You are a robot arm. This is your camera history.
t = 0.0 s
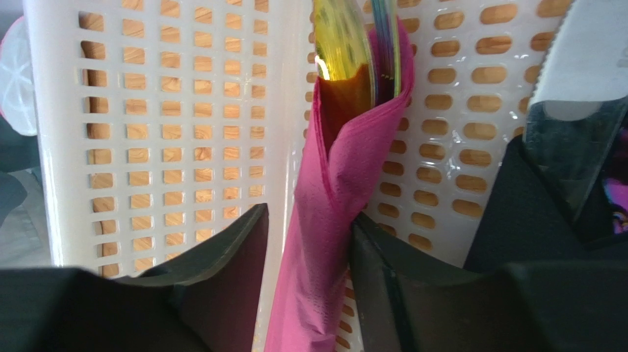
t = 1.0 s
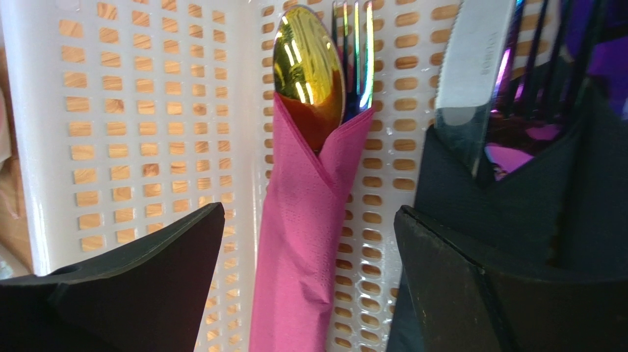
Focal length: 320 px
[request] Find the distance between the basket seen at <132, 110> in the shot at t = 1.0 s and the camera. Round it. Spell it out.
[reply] fifteen centimetres
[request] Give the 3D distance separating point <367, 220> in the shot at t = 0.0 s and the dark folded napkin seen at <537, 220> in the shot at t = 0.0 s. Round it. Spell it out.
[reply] five centimetres
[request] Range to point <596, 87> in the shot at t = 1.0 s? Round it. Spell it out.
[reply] eleven centimetres
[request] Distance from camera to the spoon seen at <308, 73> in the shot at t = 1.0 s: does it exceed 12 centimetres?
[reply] yes
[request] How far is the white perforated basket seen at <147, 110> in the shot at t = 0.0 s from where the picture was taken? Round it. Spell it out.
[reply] fourteen centimetres
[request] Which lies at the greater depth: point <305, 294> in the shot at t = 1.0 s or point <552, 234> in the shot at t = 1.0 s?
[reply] point <305, 294> in the shot at t = 1.0 s
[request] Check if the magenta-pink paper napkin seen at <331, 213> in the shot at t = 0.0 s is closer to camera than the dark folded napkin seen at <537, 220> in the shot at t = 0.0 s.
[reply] no
